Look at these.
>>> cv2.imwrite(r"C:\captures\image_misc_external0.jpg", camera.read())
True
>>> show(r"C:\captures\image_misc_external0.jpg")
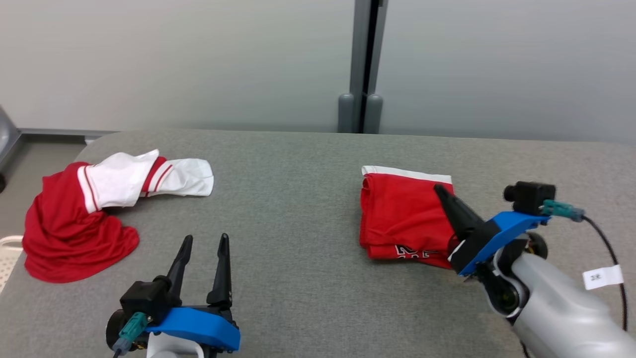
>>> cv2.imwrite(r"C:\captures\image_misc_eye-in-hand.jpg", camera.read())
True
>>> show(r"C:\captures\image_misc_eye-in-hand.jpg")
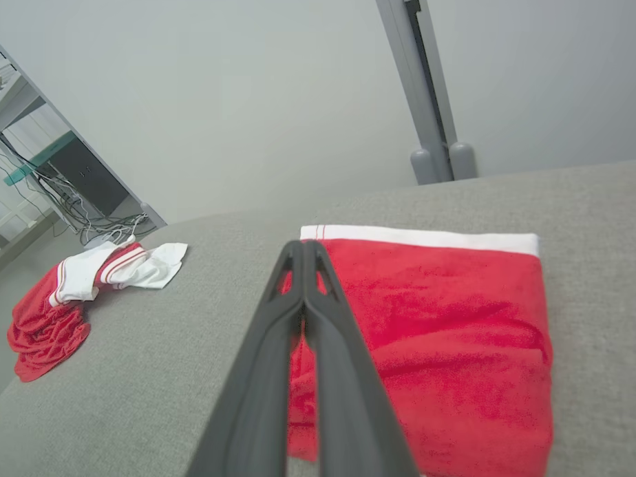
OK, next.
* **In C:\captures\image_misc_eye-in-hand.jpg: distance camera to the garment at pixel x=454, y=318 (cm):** 18.0
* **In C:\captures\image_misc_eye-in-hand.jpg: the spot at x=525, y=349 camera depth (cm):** 16.3
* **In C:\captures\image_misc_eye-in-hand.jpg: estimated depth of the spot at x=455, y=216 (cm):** 30.7
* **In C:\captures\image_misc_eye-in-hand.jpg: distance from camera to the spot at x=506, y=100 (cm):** 52.3
